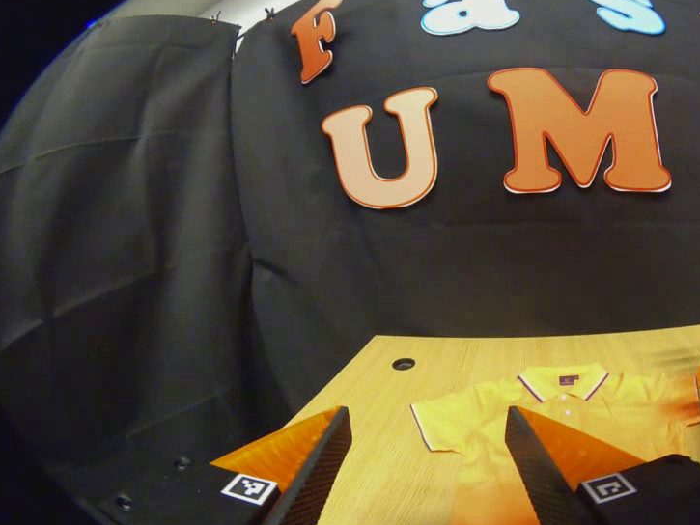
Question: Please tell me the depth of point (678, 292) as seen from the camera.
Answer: 415 millimeters

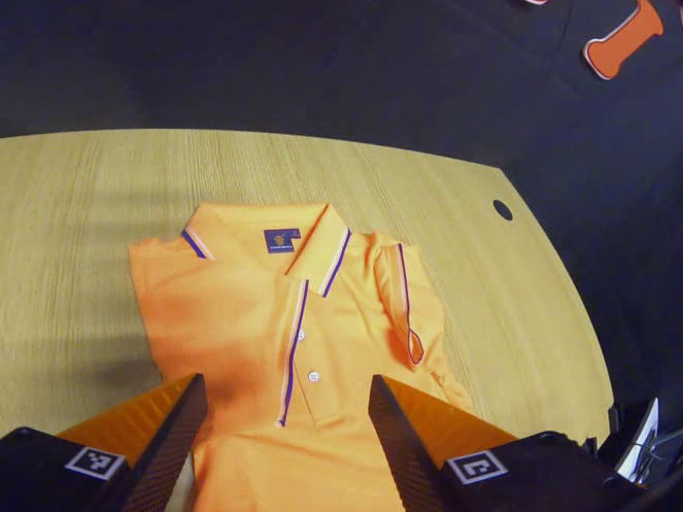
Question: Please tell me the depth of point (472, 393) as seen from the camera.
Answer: 354 millimeters

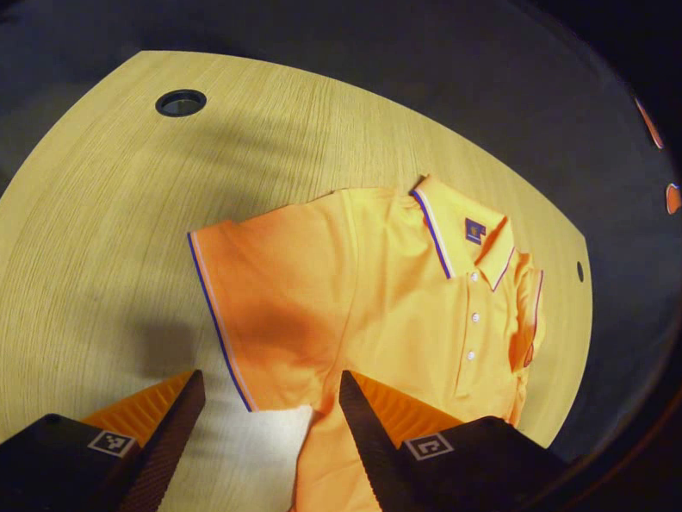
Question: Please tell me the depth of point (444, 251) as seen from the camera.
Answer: 285 millimeters

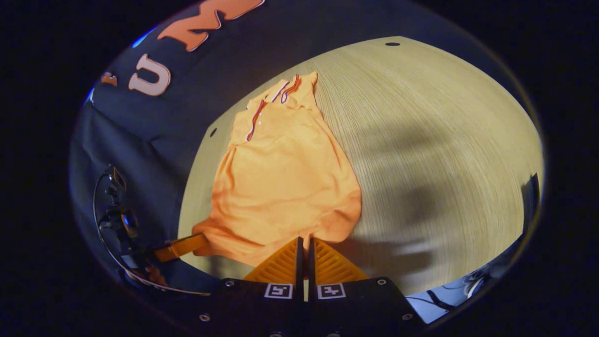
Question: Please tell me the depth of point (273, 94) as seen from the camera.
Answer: 428 millimeters

